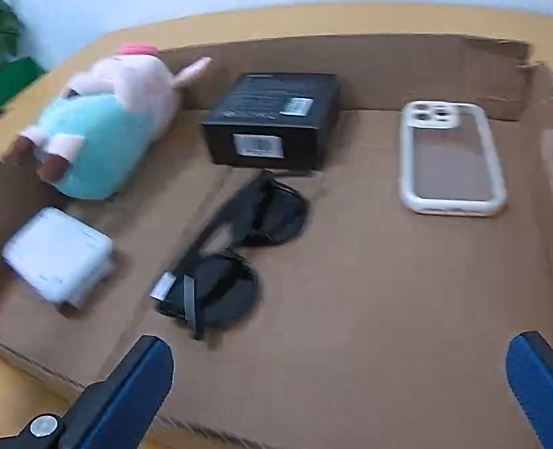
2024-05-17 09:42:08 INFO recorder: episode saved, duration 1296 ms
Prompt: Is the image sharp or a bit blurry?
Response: A bit blurry

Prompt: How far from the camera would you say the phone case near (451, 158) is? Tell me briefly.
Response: 0.299 m.

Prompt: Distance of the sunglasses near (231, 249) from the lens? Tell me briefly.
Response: 0.282 m.

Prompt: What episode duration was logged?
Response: The logged episode duration was 1296 ms.

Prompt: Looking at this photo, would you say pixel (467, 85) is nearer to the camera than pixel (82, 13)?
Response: Yes.

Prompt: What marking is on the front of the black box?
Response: A white barcode label

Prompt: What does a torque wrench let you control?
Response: How tightly a fastener is turned

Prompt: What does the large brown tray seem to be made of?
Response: Corrugated cardboard

